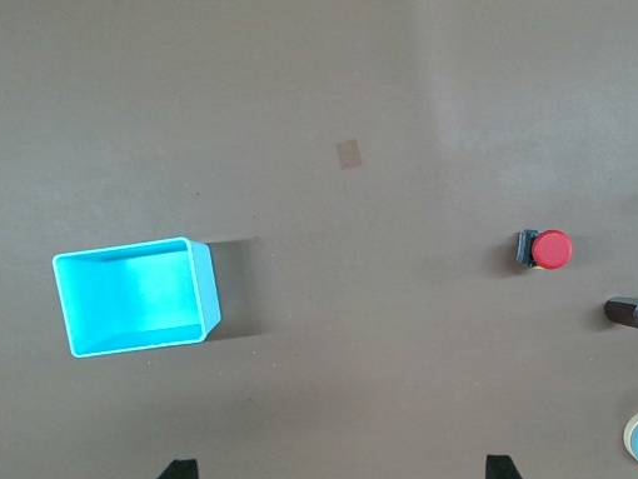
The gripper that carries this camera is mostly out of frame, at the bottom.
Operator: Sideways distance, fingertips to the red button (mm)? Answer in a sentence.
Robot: Taken left-right from the claw, the red button is located 180mm to the right.
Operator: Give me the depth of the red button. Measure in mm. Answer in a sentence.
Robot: Seen from the camera, the red button lies at a depth of 470mm.
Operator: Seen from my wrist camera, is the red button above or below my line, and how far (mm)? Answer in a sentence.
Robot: The gripper-frame vertical offset from the gripper line to the red button comes out to 68mm up.
